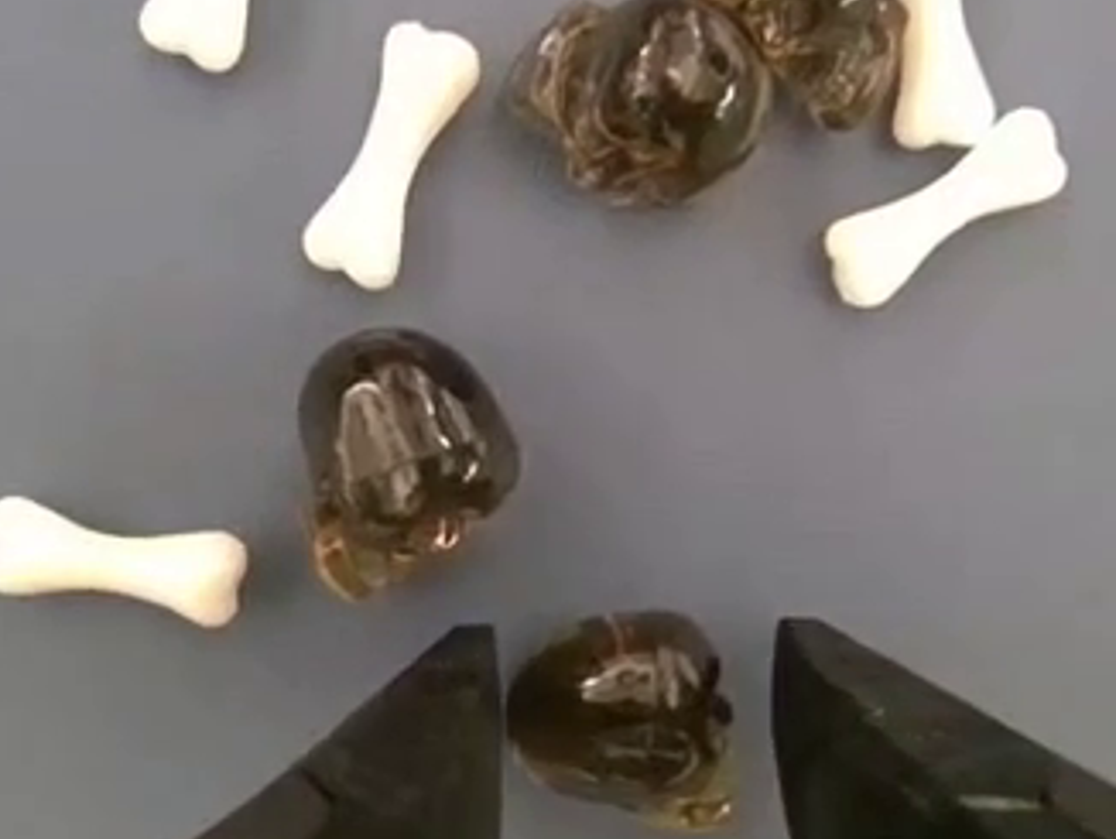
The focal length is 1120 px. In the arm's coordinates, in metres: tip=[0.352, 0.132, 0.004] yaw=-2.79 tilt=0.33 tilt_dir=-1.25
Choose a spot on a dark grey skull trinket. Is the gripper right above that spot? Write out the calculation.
Dark grey skull trinket: pixel (621, 720)
Spot straight below the gripper: (630, 698)
Error right in the image ≈ -0.001 m
Error up in the image ≈ -0.001 m
Image right, in the arm's axes = (cos(yaw), sin(yaw)) = (cos(-2.79), sin(-2.79)) = (-0.939, -0.344)
Image up, in the arm's axes = (-sin(yaw), cos(yaw)) = (0.344, -0.939)
Move = error right × image right + error up × image up = -0.001 × (-0.939, -0.344) + (-0.001) × (0.344, -0.939) = (0.001, 0.001) m
New position = tip + move = (0.352, 0.132) + (0.001, 0.001) = (0.353, 0.133) m
Distance to move = √(0.001² + 0.001²) = 0.001 m
Lined up (within 0.02 m)? 0.001 < 0.02, so yes
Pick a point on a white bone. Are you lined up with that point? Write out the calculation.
White bone: pixel (114, 563)
Spot straight below the gripper: (630, 698)
Error right in the image ≈ -0.050 m
Error up in the image ≈ 0.013 m
Image right, in the arm's axes = (cos(yaw), sin(yaw)) = (cos(-2.79), sin(-2.79)) = (-0.939, -0.344)
Image up, in the arm's axes = (-sin(yaw), cos(yaw)) = (0.344, -0.939)
Move = error right × image right + error up × image up = -0.050 × (-0.939, -0.344) + 0.013 × (0.344, -0.939) = (0.051, 0.005) m
New position = tip + move = (0.352, 0.132) + (0.051, 0.005) = (0.403, 0.137) m
Distance to move = √(0.051² + 0.005²) = 0.051 m
Lined up (within 0.02 m)? 0.051 ≥ 0.02, so no
